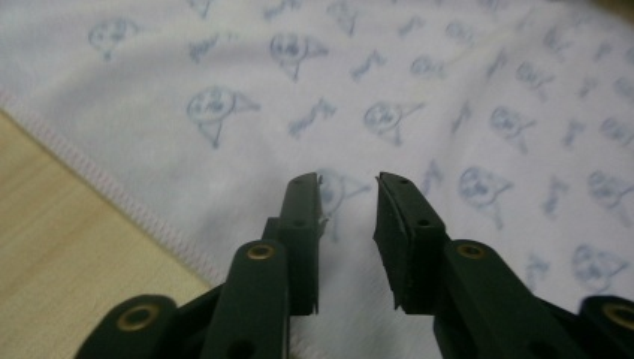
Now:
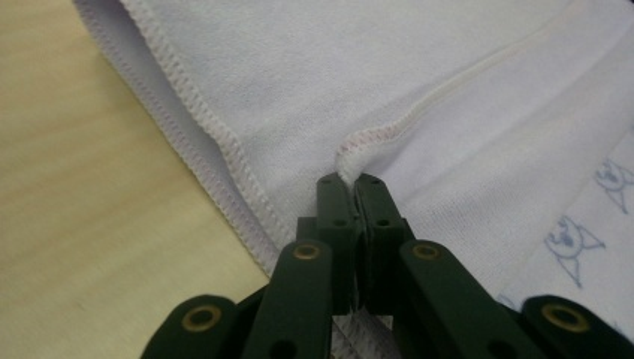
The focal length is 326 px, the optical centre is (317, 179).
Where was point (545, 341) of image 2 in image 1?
on the gripper
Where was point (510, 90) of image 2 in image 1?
out of view
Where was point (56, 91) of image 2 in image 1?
out of view
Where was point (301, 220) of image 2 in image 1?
on the gripper
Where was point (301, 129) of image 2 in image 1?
out of view
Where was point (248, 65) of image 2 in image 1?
out of view
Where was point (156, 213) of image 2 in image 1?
out of view
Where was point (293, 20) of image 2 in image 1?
out of view
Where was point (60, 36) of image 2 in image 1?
out of view
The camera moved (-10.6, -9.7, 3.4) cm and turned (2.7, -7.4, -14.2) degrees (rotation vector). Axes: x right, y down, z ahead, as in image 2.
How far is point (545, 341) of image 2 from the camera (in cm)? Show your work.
In image 1: it moves with the camera, so can't triangulate
Depth by eye: about 5.1 cm
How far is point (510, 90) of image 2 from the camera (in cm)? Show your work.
In image 1: out of view, so can't triangulate
Depth by eye: about 18.5 cm
